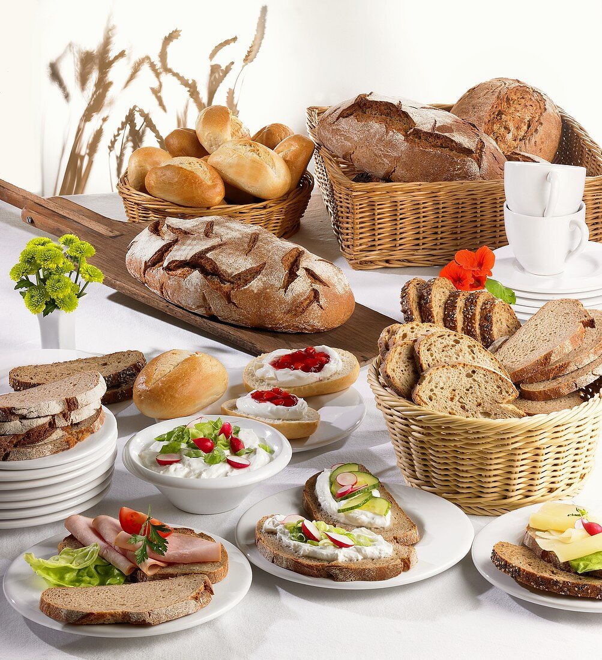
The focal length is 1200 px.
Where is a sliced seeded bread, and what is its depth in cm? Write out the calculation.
Position in the image: (128, 601)
Edge pixels: (39, 608), (211, 594)
Apparent size = sqrt((211 - 39)^2 + (608 - 594)^2) = 173 px
Real size: about 13.4 cm
Distance = focal length * real size / apparent size = 1200 * 13.4 / 173 = 92.9 cm
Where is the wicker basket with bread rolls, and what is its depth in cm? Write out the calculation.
Position in the image: (222, 174)
Edge pixels: (120, 177), (308, 173)
Apparent size = sqrt((308 - 120)^2 + (177 - 173)^2) = 188 px
Real size: about 27.1 cm
Distance = focal length * real size / apparent size = 1200 * 27.1 / 188 = 173.0 cm
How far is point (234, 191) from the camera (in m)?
1.740
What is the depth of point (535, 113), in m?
1.894
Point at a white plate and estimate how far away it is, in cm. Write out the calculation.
Position in the image: (419, 507)
Edge pixels: (237, 535), (472, 535)
Apparent size = 472 - 237 = 235 px
Real size: about 20.2 cm
Distance = focal length * real size / apparent size = 1200 * 20.2 / 235 = 103.1 cm
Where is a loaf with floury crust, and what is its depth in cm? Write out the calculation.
Position in the image: (240, 275)
Edge pixels: (129, 245), (353, 305)
Apparent size = sqrt((353 - 129)^2 + (305 - 245)^2) = 232 px
Real size: about 28.7 cm
Distance = focal length * real size / apparent size = 1200 * 28.7 / 232 = 148.4 cm
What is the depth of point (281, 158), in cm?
176.0
